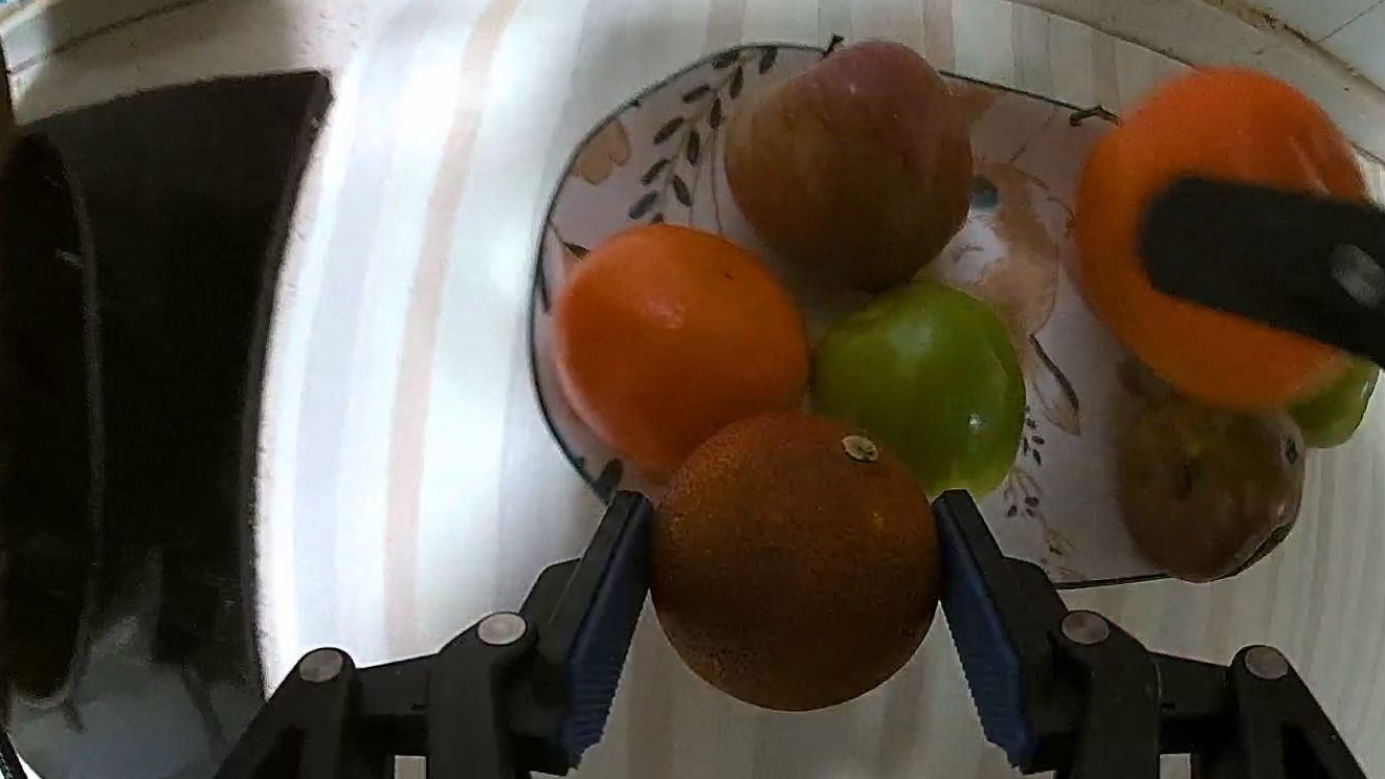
The green apple at (920, 385) lies, in relation to the brown fruit at (1208, 495), on the left side of it in the image.
Toward the reddish apple at (847, 160), the brown fruit at (1208, 495) must move in the image in this vertical direction: up.
direction to move the patterned fruit plate at (617, 139) to reach the brown fruit at (1208, 495), left or right: right
In the image, the reddish apple at (847, 160) is, relative to the brown fruit at (1208, 495), on the left.
the on-screen vertical direction for getting the green apple at (920, 385) to the reddish apple at (847, 160) is up
